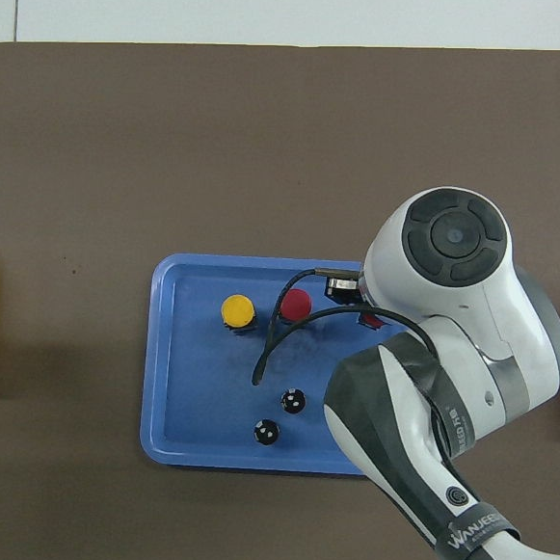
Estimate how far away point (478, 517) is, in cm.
40.7
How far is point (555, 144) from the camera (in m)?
0.884
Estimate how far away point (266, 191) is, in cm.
88.0
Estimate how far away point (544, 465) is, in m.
0.840
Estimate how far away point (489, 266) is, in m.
0.431
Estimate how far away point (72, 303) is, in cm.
86.5
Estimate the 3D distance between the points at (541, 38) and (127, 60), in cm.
56.3
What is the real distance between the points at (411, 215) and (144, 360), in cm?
49.2
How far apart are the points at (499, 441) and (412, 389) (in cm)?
44.1
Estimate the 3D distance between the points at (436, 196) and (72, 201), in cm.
58.2
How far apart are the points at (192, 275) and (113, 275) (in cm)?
10.8
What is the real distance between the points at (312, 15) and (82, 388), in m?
0.592
